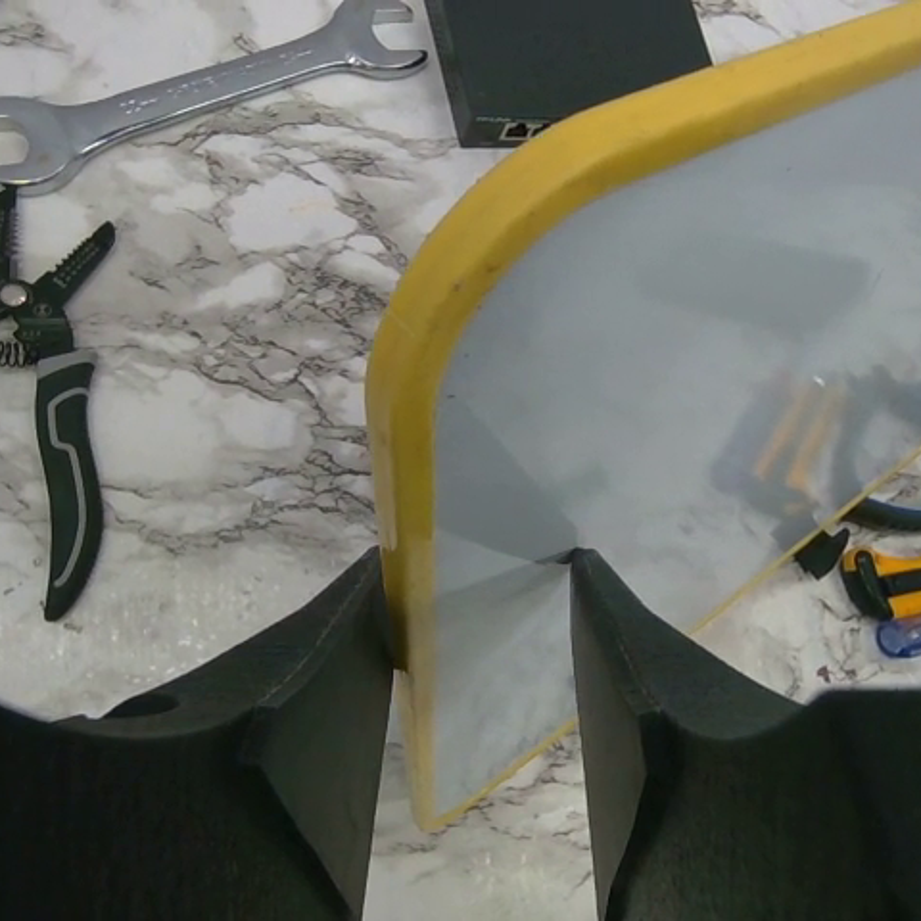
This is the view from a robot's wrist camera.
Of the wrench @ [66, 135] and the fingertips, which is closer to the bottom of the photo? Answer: the fingertips
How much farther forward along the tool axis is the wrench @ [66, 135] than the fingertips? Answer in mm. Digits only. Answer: 234
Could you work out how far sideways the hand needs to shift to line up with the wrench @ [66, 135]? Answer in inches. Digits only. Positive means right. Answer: -7.4
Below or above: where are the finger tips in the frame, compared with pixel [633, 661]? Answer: above
